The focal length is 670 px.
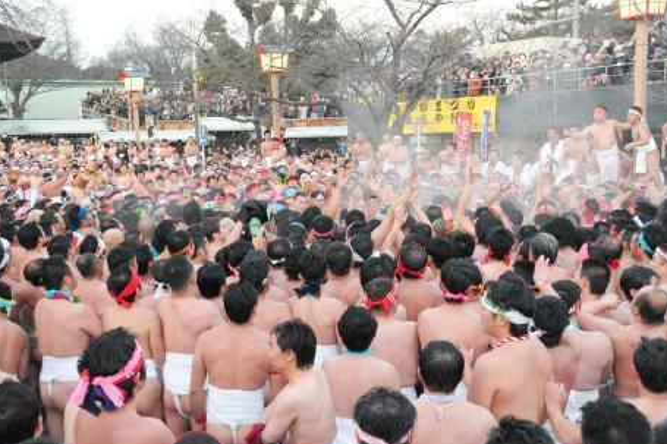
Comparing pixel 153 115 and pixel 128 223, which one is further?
pixel 153 115

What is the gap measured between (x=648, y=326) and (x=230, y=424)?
2.52 meters

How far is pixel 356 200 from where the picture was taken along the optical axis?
39.5 ft

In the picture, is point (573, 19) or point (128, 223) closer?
point (128, 223)

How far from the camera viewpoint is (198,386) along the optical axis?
3939mm

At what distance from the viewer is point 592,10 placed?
29465mm

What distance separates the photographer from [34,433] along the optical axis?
8.97 feet

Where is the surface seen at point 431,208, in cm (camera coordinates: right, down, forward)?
(116, -15, 806)

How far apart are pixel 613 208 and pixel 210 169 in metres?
11.8

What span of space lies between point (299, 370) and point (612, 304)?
2295 mm

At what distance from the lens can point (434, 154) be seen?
70.5ft

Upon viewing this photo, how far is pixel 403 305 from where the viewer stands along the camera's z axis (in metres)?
5.00

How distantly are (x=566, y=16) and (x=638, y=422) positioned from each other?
27.4 m

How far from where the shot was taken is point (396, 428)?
243 cm

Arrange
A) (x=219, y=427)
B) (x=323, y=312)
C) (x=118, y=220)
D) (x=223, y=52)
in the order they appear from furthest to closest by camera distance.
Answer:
(x=223, y=52) → (x=118, y=220) → (x=323, y=312) → (x=219, y=427)

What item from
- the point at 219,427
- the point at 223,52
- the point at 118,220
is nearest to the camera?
the point at 219,427

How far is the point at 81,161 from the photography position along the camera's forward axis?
20.0 meters

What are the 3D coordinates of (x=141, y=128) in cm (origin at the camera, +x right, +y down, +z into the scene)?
(-954, -466, 3291)

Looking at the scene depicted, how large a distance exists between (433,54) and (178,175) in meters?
6.64

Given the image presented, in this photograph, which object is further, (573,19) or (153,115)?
(153,115)

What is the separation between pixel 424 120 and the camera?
2245 centimetres

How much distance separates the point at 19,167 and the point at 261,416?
1490 cm

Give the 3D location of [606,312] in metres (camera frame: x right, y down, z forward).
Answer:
(1.81, 0.61, 4.56)
